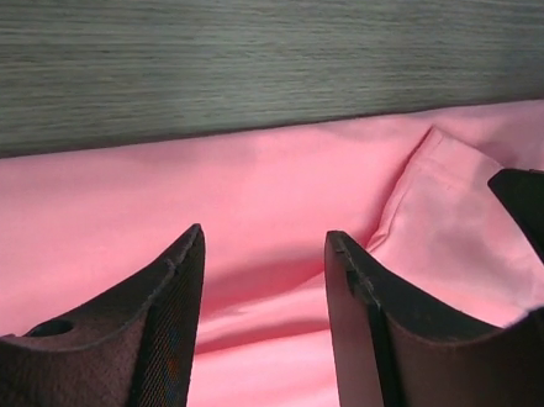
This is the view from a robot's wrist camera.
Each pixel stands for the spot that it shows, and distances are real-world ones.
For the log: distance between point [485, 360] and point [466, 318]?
About 36 millimeters.
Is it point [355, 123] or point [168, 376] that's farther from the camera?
Point [355, 123].
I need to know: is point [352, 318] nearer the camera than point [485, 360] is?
No.
